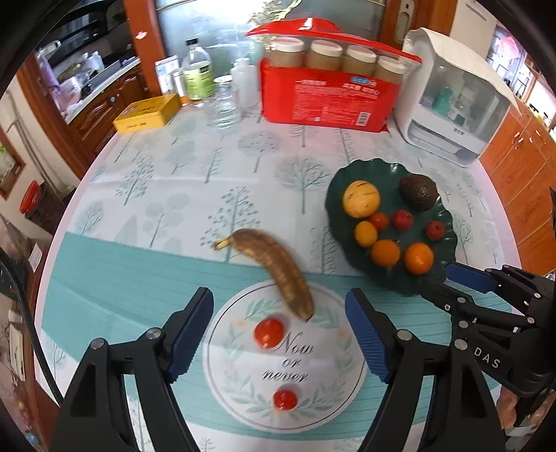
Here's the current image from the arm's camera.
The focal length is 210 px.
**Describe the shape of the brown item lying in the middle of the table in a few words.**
long and slightly curved

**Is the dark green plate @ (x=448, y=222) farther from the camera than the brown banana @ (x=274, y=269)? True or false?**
True.

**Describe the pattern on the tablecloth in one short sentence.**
It has dark, leaf-like motifs arranged in curving rows on a light background.

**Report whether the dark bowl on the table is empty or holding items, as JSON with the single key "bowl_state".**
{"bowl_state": "holding items"}

